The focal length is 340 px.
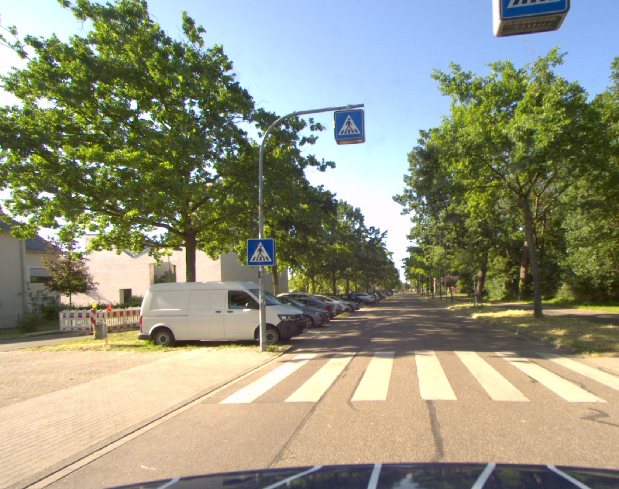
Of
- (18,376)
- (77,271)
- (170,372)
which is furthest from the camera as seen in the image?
(77,271)

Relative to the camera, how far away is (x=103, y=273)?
52.4 meters

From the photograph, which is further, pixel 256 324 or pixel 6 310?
pixel 6 310

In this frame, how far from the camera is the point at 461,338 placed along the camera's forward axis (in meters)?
10.6

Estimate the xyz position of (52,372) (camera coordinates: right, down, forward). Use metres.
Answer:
(-5.93, 3.11, 9.06)

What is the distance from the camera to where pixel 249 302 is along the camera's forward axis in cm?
1024

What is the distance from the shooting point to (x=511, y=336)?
10930 mm

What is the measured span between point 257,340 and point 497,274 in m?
31.9

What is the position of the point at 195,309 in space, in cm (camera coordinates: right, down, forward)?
(-339, 207, 1125)

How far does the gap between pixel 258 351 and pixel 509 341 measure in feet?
26.6

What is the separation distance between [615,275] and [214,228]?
26010 mm

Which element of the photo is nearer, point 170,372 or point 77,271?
point 170,372

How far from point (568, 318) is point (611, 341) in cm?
737

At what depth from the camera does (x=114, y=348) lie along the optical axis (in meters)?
12.3

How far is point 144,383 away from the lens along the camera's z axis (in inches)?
290

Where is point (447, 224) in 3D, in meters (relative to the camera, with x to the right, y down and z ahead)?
(12.40, -1.89, 28.75)

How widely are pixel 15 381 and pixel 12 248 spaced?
82.4 feet

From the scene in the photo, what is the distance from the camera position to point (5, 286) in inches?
1107

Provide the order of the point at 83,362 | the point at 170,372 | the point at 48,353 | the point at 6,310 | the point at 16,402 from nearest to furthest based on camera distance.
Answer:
the point at 16,402
the point at 170,372
the point at 83,362
the point at 48,353
the point at 6,310

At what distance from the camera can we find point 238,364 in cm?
874

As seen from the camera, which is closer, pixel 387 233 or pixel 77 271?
pixel 77 271

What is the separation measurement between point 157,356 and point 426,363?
7.76 m

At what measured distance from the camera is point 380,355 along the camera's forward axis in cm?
834
